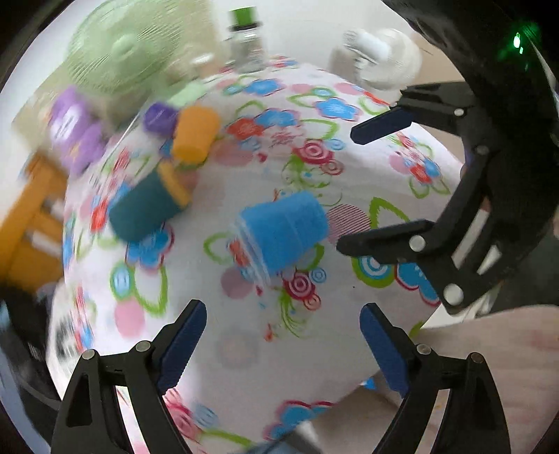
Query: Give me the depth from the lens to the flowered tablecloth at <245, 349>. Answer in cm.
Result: 19.5 centimeters
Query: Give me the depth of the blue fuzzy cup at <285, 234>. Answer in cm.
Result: 17.3 centimeters
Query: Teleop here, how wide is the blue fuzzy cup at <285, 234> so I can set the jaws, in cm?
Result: 7.7 centimeters
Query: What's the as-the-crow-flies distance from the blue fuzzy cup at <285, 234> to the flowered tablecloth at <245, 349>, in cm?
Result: 12.3 centimeters
